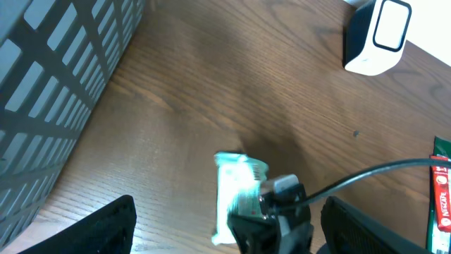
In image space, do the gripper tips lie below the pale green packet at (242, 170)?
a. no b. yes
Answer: b
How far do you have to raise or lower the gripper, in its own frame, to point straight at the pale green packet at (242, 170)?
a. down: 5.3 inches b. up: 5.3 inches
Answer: a
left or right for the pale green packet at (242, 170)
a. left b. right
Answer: b
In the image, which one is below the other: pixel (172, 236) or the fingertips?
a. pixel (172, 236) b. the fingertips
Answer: a
